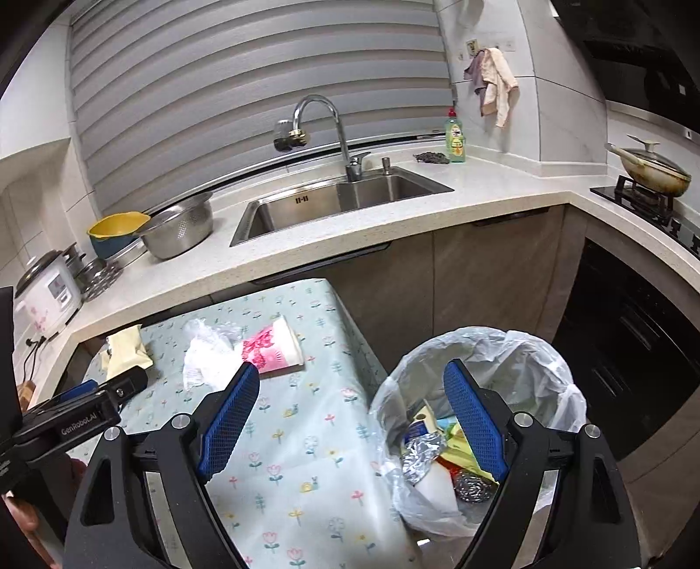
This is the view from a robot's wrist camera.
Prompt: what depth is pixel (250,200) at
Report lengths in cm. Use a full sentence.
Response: Pixel (250,200) is at a depth of 93 cm.

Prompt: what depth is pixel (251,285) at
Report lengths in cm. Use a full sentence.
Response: Pixel (251,285) is at a depth of 53 cm.

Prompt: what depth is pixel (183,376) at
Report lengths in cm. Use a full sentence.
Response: Pixel (183,376) is at a depth of 34 cm.

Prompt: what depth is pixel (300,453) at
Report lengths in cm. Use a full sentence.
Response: Pixel (300,453) is at a depth of 25 cm.

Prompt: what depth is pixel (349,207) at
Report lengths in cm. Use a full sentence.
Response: Pixel (349,207) is at a depth of 96 cm.

